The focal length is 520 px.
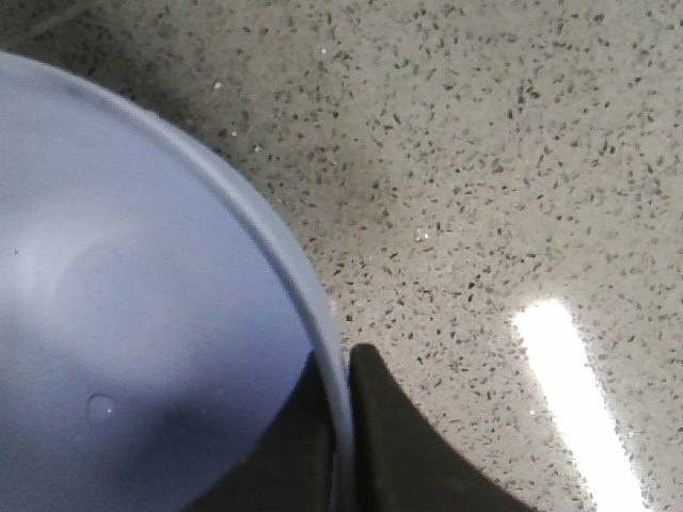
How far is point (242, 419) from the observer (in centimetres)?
13.8

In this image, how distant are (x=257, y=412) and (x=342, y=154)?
8.7 centimetres

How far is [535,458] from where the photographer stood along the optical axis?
7.53 inches

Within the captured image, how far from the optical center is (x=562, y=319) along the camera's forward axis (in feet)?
0.607

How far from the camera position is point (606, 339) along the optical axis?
186 millimetres

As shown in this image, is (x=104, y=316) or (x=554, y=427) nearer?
(x=104, y=316)

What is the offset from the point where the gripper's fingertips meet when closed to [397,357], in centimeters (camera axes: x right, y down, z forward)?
(1.8, 0.8, 6.9)

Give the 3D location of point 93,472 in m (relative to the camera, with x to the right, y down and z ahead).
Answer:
(-0.072, 0.065, 0.150)

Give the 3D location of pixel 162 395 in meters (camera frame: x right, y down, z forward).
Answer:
(-0.052, 0.043, 0.149)

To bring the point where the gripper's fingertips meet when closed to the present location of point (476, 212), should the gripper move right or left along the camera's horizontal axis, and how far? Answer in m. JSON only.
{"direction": "right", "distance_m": 0.044}

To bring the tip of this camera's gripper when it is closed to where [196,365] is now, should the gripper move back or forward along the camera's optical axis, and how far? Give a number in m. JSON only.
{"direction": "forward", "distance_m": 0.028}

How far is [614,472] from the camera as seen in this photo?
0.193m

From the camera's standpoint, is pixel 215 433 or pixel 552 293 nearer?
pixel 215 433

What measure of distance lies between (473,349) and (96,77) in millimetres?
157

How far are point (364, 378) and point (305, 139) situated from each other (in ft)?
0.332

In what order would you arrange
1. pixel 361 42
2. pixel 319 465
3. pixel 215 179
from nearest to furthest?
pixel 319 465 < pixel 215 179 < pixel 361 42

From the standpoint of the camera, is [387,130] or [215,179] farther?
[387,130]

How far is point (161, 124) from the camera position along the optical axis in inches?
4.23

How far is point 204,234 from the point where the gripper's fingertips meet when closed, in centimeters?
5.0

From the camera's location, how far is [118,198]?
131 mm

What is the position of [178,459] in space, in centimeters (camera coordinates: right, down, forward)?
(-4.6, 5.9, 14.4)

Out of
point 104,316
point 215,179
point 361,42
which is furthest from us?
point 361,42

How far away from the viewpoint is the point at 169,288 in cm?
14.4

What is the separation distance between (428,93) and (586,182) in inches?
2.45

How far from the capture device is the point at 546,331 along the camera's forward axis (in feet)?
0.608

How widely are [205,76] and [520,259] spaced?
123 millimetres
